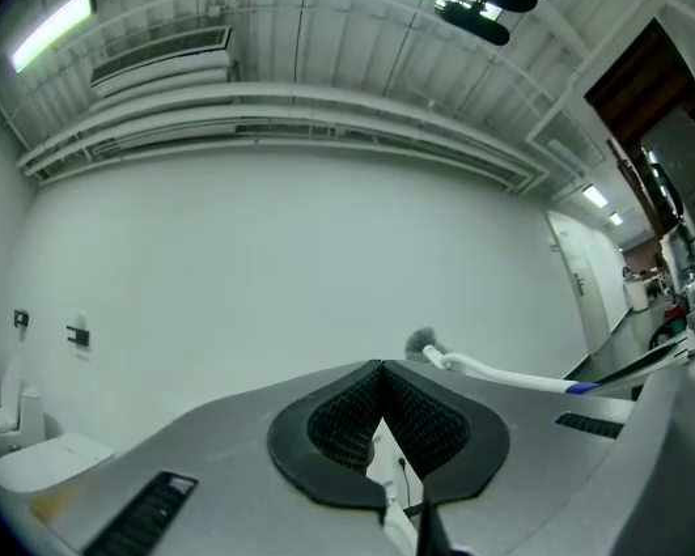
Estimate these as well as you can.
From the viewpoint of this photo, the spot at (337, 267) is 107 cm away.
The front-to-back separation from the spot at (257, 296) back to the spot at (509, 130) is 28 cm.
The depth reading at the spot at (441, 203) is 140 cm.
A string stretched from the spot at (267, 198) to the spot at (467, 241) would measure 144 cm.
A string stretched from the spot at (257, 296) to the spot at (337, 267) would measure 44 cm.
